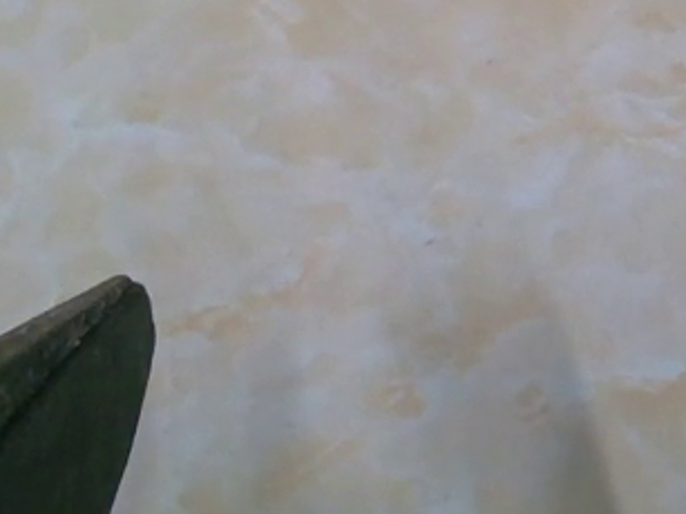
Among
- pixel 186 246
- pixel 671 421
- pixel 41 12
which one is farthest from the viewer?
pixel 41 12

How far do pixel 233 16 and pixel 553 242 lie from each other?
109 mm

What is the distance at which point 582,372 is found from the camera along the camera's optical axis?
0.705 feet

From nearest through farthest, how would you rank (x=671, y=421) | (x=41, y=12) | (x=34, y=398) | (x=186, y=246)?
(x=34, y=398)
(x=671, y=421)
(x=186, y=246)
(x=41, y=12)

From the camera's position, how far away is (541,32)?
0.258 meters

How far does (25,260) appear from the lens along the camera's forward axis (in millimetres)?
238

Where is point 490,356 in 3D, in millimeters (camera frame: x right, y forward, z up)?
(34, 218, -22)

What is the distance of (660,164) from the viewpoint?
23.7 centimetres

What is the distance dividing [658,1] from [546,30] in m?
0.034

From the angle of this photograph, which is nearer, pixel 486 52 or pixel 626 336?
pixel 626 336

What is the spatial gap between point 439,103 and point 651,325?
0.079 meters

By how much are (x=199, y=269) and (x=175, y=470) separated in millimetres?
46

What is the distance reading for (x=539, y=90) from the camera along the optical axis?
0.250 meters

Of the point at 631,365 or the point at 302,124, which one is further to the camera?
the point at 302,124

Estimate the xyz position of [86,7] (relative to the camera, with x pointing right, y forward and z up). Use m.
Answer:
(-0.070, 0.272, 0.069)

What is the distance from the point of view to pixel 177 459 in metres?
0.214

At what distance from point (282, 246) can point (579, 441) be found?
0.269 ft

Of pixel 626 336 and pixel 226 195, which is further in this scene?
pixel 226 195

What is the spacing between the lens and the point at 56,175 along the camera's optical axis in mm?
248

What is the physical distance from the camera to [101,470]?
13.6cm

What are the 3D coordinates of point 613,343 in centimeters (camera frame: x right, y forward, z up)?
(6.2, 21.7, -2.0)

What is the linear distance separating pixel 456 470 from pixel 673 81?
0.119 m

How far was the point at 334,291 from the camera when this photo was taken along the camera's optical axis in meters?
0.228
